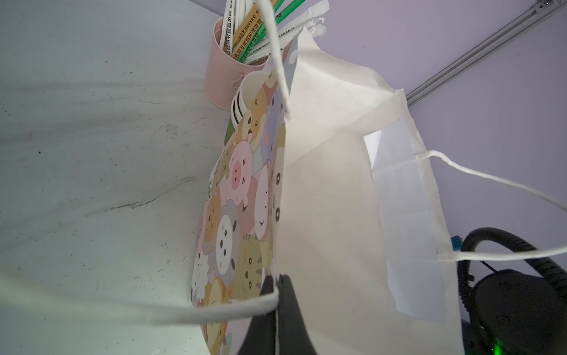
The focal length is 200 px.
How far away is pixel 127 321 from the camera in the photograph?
245 millimetres

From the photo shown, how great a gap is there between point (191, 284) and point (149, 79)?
0.325 metres

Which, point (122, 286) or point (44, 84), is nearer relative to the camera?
point (122, 286)

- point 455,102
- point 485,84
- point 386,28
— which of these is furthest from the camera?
point 455,102

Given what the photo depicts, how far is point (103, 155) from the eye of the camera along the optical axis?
28.7cm

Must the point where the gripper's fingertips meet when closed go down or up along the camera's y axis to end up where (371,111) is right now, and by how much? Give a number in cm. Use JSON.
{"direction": "up", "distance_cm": 11.1}

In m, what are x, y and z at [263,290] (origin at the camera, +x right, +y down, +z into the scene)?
(-0.006, 0.045, 0.083)

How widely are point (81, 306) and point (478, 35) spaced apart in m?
0.991

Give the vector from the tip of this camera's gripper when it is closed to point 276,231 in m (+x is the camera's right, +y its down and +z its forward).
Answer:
(0.000, -0.026, 0.001)

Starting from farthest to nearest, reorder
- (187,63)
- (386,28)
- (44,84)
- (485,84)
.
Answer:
(485,84) → (386,28) → (187,63) → (44,84)

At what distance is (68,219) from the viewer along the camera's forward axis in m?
0.249

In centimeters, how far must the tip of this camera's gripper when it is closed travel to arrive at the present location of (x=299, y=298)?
18.9

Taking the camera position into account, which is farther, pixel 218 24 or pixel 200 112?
pixel 200 112

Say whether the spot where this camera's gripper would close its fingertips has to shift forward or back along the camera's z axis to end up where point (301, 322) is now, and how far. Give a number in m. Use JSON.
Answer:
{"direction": "back", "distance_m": 0.027}

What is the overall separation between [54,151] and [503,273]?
499 mm

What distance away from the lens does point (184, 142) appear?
0.343 metres

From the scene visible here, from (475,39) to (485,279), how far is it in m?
0.707

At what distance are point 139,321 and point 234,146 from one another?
0.811ft

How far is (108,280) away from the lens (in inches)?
9.78

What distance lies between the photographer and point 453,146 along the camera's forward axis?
62.9cm

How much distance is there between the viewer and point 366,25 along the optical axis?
1.726 ft

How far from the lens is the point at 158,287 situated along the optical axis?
0.880 feet

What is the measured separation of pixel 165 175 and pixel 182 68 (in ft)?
0.678

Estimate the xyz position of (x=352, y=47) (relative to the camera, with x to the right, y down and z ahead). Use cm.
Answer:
(21.6, -34.7, 57.9)

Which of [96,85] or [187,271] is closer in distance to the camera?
[187,271]

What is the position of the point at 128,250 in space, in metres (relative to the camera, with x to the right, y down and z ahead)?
(-0.199, 0.094, 0.266)

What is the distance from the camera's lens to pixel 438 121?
668 mm
